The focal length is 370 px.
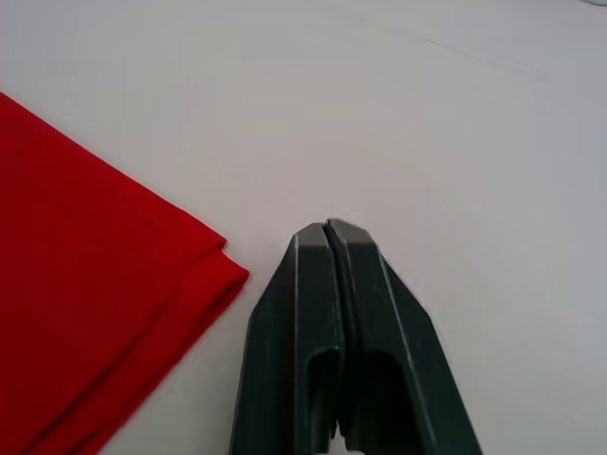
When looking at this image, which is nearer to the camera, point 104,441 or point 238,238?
point 104,441

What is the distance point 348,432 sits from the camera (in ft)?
0.212

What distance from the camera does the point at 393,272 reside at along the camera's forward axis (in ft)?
0.226

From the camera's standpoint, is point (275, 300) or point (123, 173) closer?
point (275, 300)

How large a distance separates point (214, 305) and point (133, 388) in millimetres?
28

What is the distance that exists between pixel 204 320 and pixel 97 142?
0.310 ft

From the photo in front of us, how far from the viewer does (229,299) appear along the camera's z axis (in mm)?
105

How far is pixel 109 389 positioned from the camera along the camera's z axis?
8.6cm

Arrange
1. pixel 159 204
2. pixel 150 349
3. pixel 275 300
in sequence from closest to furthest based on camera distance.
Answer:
pixel 275 300 → pixel 150 349 → pixel 159 204

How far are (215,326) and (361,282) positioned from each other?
51 millimetres

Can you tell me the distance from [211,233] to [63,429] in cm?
6.2

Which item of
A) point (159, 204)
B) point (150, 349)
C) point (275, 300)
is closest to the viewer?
point (275, 300)

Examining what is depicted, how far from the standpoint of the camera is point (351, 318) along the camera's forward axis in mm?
60

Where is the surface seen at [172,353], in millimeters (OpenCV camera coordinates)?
(-33, 32, 92)

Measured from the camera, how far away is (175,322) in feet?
0.319

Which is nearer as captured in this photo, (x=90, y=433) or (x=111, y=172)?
(x=90, y=433)

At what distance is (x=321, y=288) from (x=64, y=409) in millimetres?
67

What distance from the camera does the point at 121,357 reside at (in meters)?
0.089

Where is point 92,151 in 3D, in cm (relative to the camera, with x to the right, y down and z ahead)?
(-8.3, -2.9, 14.5)

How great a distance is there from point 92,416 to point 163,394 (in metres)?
0.016

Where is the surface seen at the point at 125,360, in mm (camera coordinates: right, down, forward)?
(-43, 33, 89)

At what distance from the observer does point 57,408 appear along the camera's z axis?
82 mm

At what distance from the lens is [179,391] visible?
3.42 inches
